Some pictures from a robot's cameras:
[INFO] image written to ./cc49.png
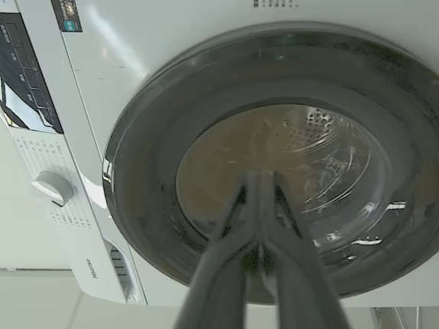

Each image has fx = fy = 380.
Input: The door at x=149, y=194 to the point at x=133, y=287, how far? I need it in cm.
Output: 26.4cm
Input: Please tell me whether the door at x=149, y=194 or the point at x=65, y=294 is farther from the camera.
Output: The point at x=65, y=294
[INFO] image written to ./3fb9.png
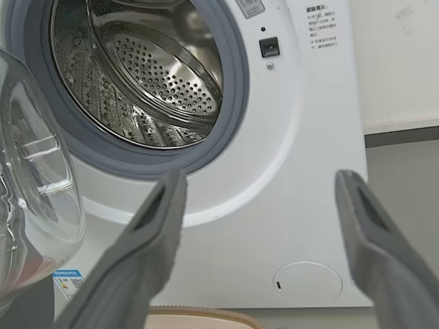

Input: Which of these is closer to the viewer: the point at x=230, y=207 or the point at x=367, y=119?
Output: The point at x=230, y=207
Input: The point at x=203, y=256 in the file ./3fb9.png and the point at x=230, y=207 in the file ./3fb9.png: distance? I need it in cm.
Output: 11.7cm
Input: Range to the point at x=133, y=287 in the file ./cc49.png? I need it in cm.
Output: 69.4cm
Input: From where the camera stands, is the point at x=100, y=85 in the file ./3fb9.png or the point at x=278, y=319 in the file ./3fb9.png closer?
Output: The point at x=278, y=319 in the file ./3fb9.png
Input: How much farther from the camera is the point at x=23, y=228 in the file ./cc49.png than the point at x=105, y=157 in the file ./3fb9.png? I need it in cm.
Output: 82.2cm
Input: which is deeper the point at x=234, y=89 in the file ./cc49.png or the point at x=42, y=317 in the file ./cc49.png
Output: The point at x=42, y=317 in the file ./cc49.png
